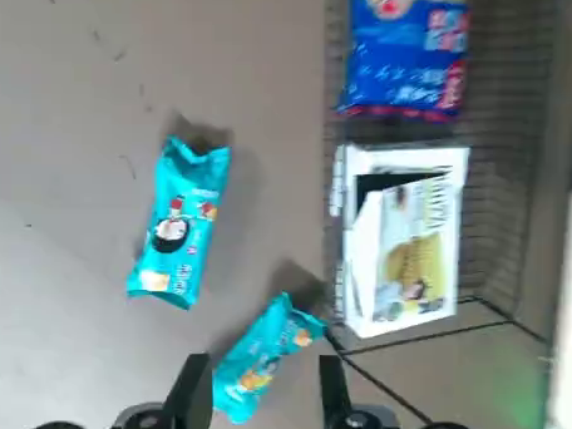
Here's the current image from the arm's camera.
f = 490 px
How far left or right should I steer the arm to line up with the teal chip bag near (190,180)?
0.069 m to the left
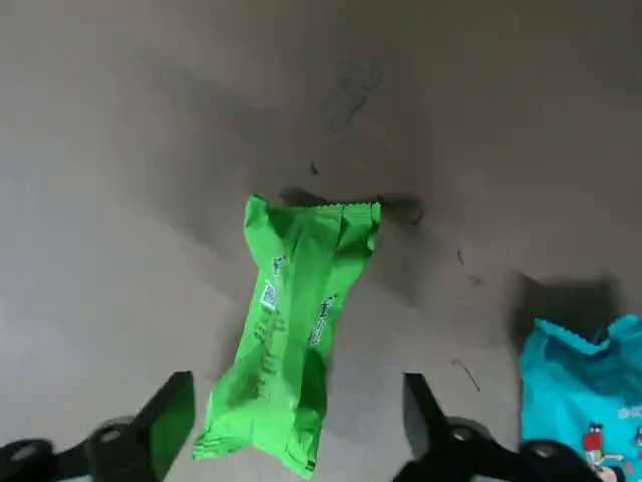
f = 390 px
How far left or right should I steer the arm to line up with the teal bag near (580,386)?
0.115 m to the right
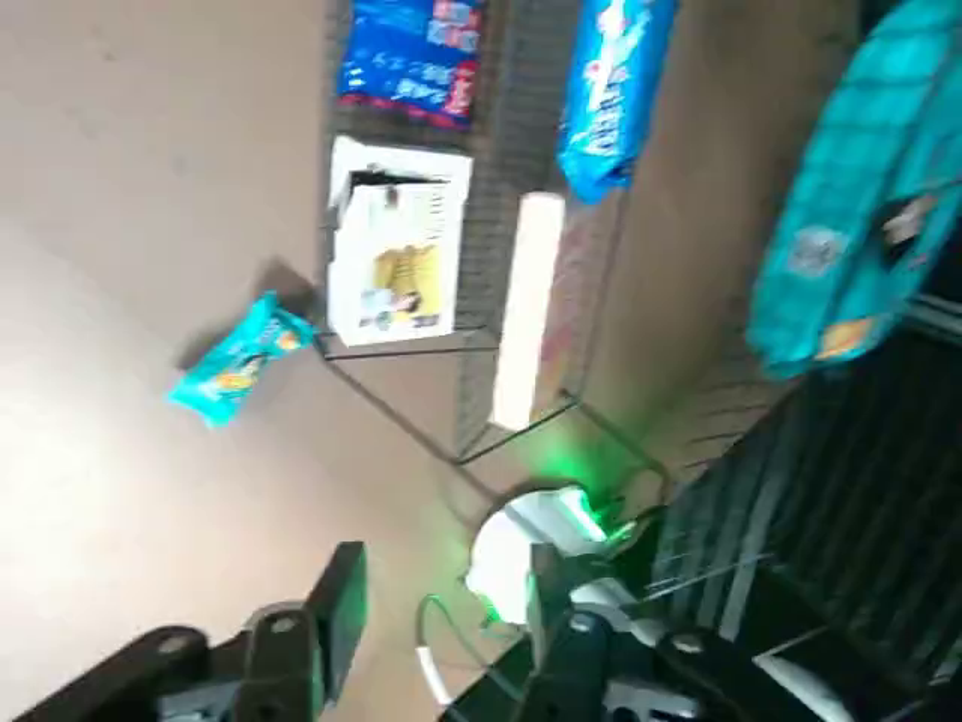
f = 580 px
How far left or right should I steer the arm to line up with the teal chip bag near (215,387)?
0.207 m to the left
